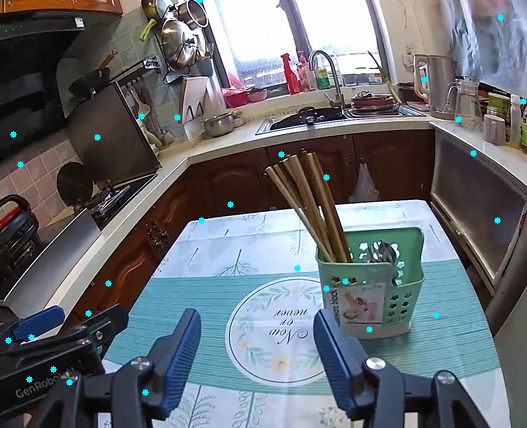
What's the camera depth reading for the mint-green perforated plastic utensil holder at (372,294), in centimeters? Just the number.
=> 24.7
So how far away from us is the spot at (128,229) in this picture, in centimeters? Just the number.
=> 63.3
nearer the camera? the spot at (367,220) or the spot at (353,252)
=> spot at (353,252)
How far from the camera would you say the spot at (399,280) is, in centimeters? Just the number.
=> 29.0
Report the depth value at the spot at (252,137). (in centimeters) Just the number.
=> 104.3
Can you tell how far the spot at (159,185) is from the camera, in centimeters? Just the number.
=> 81.9
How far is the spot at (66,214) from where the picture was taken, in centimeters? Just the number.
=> 86.3
